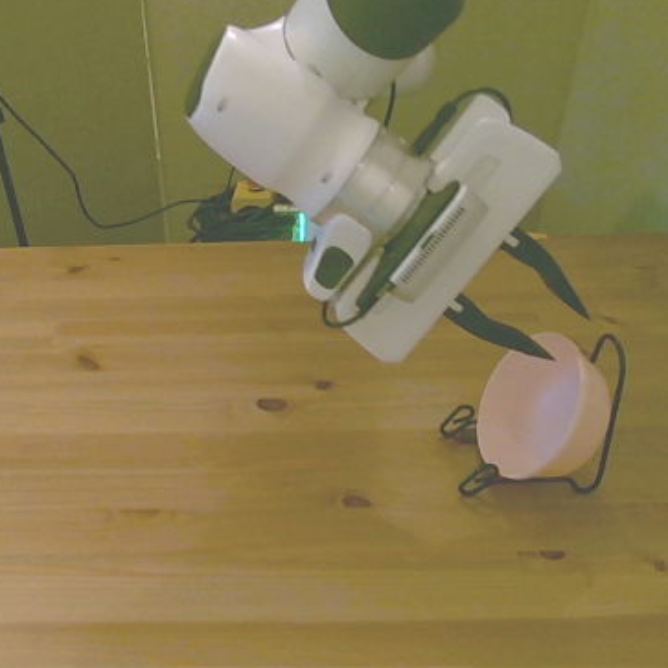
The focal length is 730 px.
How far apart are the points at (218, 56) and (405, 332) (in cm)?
24.5
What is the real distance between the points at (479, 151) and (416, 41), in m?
0.089
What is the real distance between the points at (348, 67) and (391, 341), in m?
0.205
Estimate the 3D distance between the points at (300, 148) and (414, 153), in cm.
8.6
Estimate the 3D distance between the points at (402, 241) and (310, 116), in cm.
11.2
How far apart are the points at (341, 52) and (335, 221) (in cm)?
11.7
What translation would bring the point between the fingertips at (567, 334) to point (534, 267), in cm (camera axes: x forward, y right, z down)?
-2.5, -3.6, -5.1
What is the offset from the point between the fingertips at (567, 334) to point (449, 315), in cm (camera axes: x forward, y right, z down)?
-0.9, -9.4, -1.5
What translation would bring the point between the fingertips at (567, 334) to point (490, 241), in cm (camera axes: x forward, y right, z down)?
-3.6, -7.2, -6.9
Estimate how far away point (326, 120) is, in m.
0.498
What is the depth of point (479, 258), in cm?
53.6
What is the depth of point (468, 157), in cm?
51.5
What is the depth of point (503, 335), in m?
0.560
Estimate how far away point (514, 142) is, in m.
0.509
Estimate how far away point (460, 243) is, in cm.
53.3
